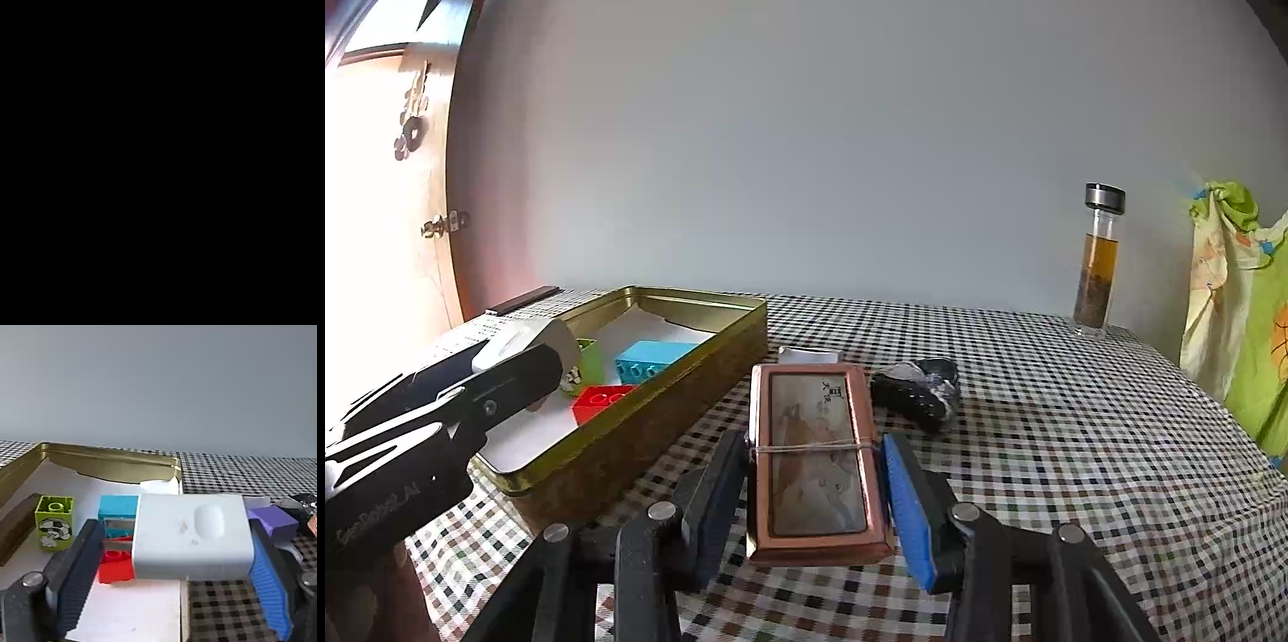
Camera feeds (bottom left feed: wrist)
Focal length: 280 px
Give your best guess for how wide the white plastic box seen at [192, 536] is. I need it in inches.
1.8
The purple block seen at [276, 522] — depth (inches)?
9.3
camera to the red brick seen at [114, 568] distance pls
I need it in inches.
7.4
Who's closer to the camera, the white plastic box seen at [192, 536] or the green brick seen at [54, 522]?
white plastic box
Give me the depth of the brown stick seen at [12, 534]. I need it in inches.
7.9
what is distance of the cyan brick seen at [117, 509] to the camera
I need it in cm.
24.8
